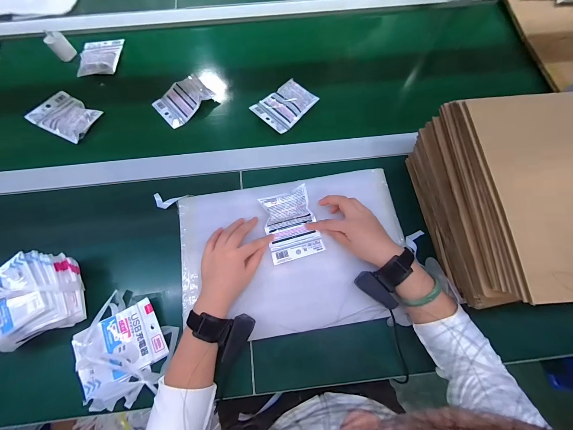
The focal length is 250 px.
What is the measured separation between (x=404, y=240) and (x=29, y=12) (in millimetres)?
1081

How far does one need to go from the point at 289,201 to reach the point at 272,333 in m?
0.23

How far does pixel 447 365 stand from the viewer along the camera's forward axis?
1.209ft

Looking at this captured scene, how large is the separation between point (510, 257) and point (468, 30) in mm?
764

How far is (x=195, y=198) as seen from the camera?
1.589ft

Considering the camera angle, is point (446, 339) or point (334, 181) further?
point (334, 181)

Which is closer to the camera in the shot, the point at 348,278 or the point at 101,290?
the point at 348,278

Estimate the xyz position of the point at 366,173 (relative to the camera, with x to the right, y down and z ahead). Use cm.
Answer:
(16.1, -8.4, 49.7)

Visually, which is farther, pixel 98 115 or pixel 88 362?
pixel 98 115

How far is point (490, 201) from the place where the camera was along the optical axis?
13.01 inches

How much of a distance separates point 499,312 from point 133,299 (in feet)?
2.32

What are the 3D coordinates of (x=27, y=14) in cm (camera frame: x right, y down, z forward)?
(-68.0, -52.5, 64.5)

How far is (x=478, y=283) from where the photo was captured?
1.139 ft

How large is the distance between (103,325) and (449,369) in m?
0.56

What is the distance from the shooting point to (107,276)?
0.57 metres

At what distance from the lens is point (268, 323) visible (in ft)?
1.40

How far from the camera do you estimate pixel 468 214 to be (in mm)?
358

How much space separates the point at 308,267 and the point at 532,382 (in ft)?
4.29

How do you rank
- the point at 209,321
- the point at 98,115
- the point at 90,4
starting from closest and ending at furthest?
the point at 209,321 < the point at 98,115 < the point at 90,4

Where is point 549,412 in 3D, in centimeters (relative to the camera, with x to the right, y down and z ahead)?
(109.2, 82.0, 102.2)

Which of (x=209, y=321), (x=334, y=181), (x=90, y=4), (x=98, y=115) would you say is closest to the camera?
(x=209, y=321)

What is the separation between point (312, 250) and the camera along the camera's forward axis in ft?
1.47

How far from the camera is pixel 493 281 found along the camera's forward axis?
32.4 centimetres
